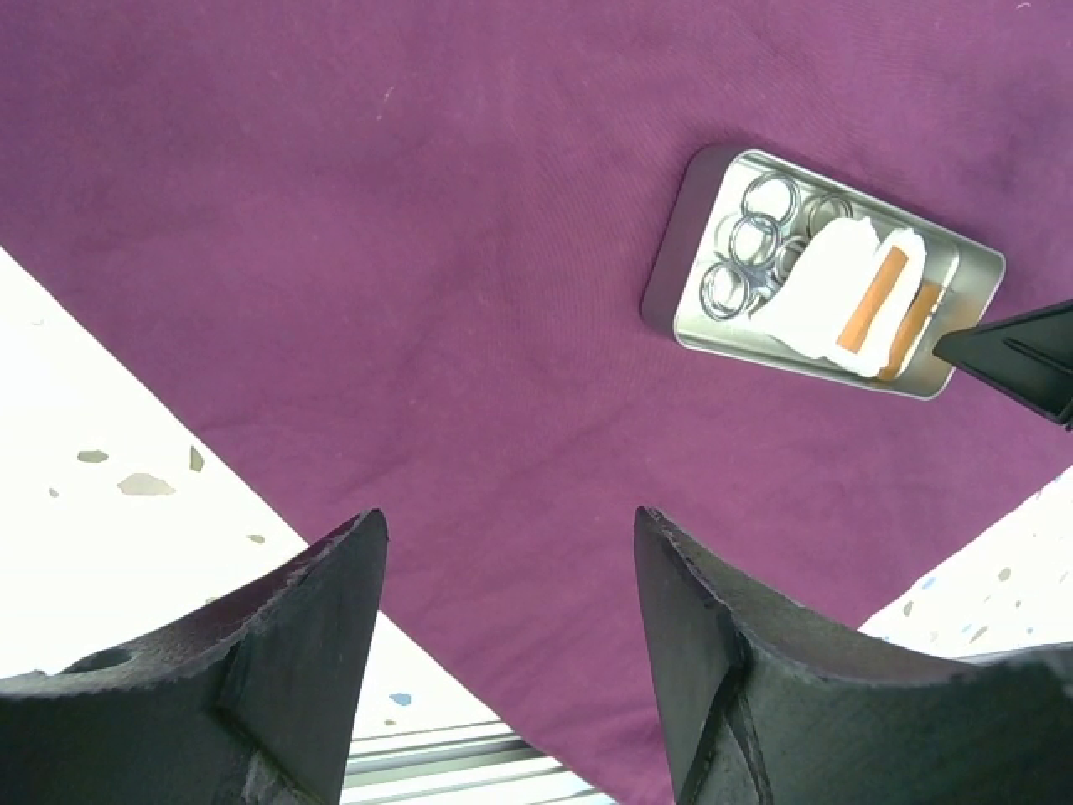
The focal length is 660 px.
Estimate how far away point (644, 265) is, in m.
0.30
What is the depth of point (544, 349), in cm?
30.2
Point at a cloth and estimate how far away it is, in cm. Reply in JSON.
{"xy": [359, 230], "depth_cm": 25.2}
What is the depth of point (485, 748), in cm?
40.9
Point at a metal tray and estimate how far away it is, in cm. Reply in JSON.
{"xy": [969, 269], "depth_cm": 36.4}
